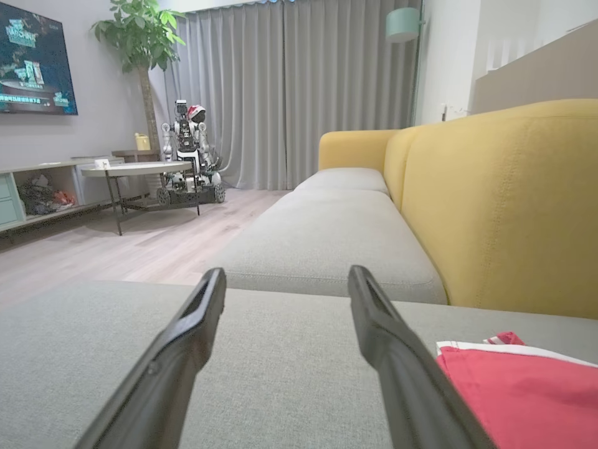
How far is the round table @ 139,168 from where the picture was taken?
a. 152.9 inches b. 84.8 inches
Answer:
b. 84.8 inches
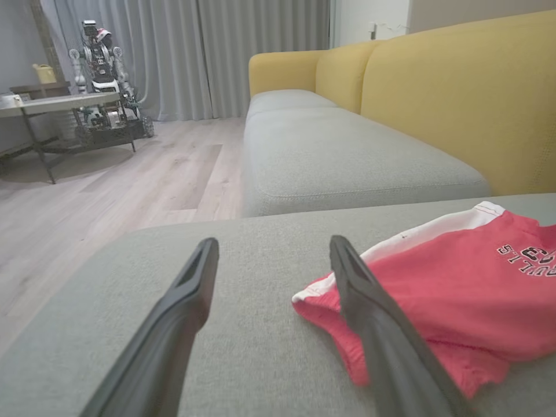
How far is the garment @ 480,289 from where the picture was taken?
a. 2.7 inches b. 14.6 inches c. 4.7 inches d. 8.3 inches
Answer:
d. 8.3 inches
